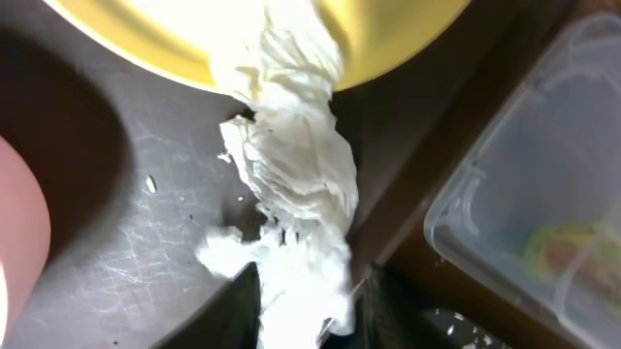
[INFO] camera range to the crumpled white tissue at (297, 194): 4.8 in
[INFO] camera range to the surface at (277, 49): 4.6 in
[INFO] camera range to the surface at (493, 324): 7.6 in
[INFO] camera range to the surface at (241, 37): 4.6 in
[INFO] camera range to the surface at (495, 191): 6.6 in
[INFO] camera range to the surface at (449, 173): 6.3 in
